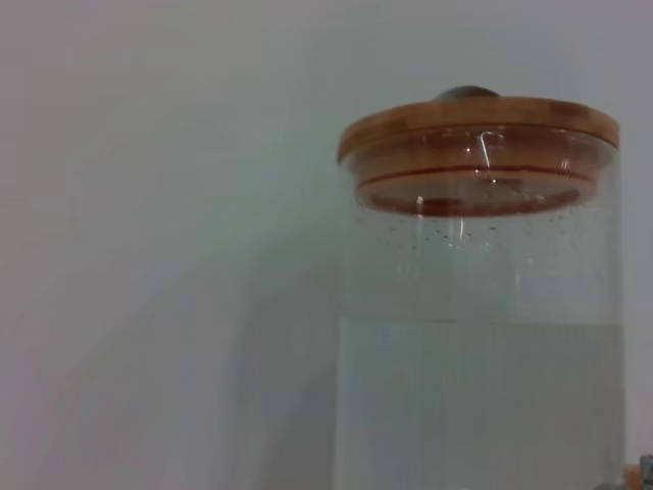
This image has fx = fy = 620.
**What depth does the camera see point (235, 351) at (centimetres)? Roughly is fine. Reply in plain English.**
Along the camera's viewing axis, point (235, 351) is 39 cm out.

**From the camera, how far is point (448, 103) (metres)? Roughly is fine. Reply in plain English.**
The z-distance from the camera to point (448, 103) is 0.28 m.

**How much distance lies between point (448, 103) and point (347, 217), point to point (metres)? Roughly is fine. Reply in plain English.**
The 3D distance between point (448, 103) and point (347, 217) comes to 0.13 m.

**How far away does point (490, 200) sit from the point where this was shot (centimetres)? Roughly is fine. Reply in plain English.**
From the viewpoint of this photo, point (490, 200) is 29 cm away.

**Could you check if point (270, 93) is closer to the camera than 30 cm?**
no

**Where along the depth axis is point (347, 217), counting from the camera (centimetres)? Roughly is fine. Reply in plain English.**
Point (347, 217) is at a depth of 40 cm.

